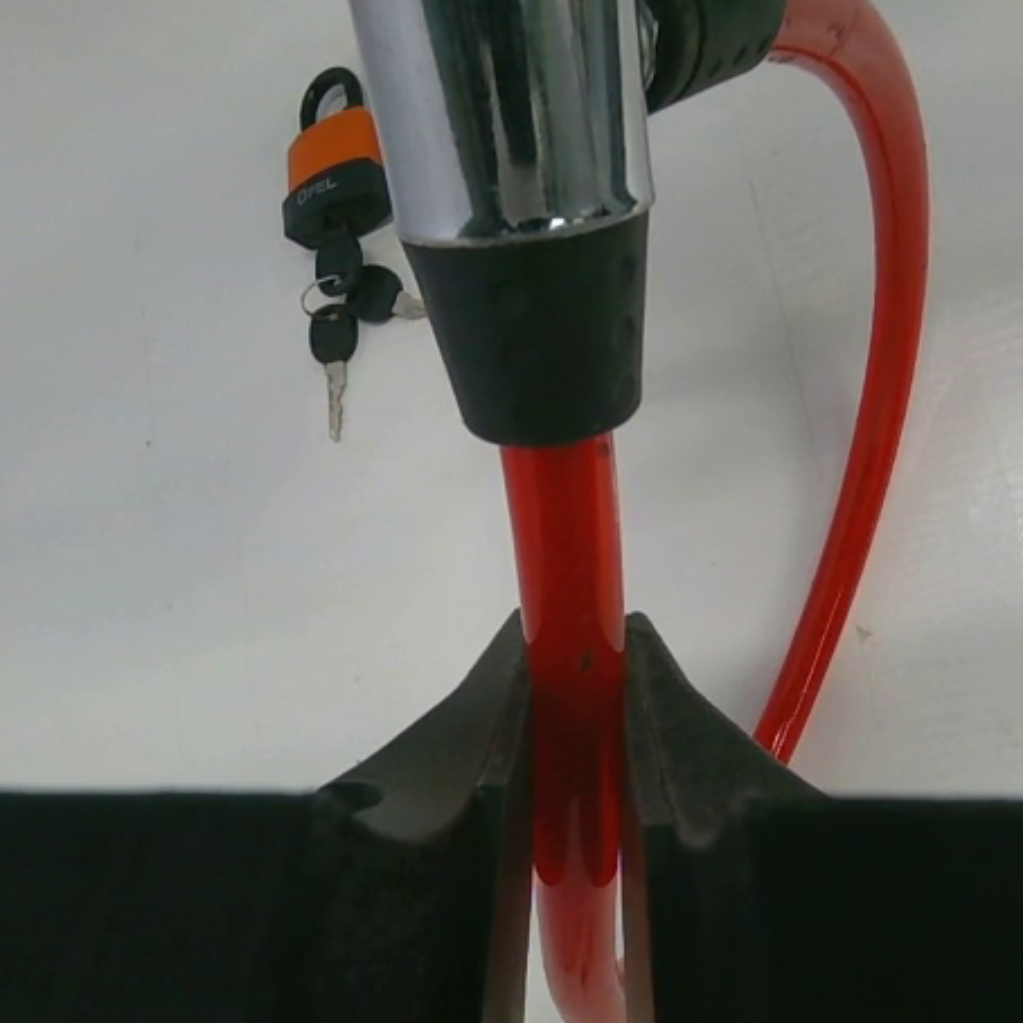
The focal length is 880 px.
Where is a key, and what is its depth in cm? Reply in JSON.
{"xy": [332, 325], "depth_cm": 34.7}
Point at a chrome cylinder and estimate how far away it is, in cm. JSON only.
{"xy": [501, 68], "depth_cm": 6.8}
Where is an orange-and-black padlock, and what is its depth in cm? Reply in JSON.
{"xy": [336, 197], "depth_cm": 32.9}
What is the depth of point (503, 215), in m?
0.072
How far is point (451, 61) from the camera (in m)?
0.068
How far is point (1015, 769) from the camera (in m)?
0.226
